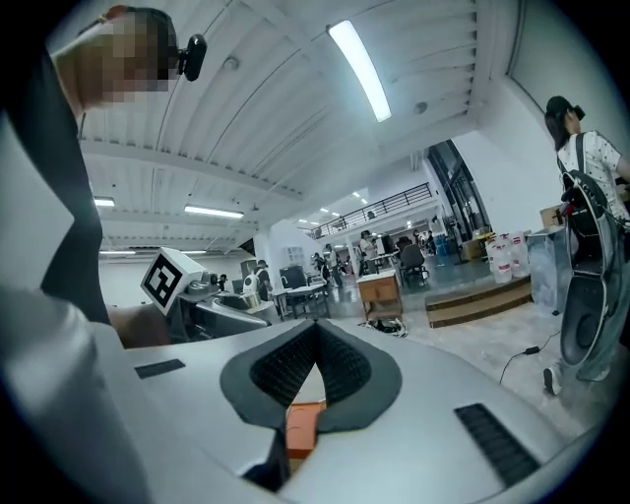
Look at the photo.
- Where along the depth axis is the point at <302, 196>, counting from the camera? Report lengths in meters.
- That's 3.42 metres.
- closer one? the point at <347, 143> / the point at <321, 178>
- That would be the point at <347, 143>.
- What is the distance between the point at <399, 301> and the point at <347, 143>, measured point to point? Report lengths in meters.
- Straight line: 2.72 metres.
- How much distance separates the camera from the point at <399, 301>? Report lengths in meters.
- Roughly 2.12 metres from the viewpoint.
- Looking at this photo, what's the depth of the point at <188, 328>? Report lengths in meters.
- The depth is 0.13 metres.
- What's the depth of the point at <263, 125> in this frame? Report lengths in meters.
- Maybe 1.48 metres.
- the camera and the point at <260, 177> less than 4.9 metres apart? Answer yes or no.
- Yes
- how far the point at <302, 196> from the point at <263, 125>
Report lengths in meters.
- Straight line: 2.00 metres.
